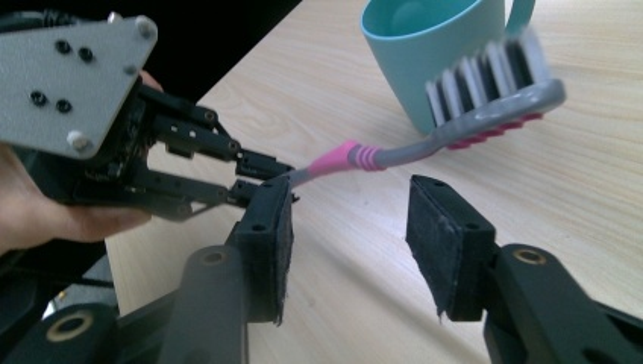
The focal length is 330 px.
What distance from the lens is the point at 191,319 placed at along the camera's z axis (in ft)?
0.17

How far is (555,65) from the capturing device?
0.25m

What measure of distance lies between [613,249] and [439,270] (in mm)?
151

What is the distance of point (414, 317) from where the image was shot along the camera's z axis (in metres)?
0.20

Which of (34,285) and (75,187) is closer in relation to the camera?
(75,187)

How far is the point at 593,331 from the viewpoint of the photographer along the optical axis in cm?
4.9

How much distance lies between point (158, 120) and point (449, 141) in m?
0.16

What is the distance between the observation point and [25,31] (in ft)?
0.40

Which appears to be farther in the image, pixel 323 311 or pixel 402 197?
pixel 402 197

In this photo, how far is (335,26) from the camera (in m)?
0.45

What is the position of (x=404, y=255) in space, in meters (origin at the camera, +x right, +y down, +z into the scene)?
(0.056, 0.050, 0.221)

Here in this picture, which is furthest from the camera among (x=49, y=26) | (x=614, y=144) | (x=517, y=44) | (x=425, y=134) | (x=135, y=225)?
(x=425, y=134)

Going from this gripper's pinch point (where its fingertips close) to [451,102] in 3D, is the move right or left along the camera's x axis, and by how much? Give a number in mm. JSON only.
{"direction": "right", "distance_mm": 21}

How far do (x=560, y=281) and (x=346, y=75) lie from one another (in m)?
0.34

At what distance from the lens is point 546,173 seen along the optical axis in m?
0.21

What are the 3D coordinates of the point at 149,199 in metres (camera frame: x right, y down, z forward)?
(-0.088, 0.009, 0.169)

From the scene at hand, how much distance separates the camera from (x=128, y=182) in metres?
0.17

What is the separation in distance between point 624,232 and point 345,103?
24.4 cm

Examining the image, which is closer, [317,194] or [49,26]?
[49,26]

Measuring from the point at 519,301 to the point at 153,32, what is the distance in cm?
14.8

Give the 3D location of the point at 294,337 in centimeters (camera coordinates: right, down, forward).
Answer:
(-1.8, 10.7, 22.5)

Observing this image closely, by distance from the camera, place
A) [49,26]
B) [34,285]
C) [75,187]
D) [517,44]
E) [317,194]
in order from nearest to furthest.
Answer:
[517,44] → [49,26] → [75,187] → [317,194] → [34,285]

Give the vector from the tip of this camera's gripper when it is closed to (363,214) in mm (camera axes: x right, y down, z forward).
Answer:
(24, 19, 143)

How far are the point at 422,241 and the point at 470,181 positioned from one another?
0.16 meters

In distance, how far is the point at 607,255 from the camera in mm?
170

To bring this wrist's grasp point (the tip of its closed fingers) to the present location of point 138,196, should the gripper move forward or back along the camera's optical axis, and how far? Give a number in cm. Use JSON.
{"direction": "forward", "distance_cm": 5.4}

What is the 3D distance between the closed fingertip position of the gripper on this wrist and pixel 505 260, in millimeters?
55
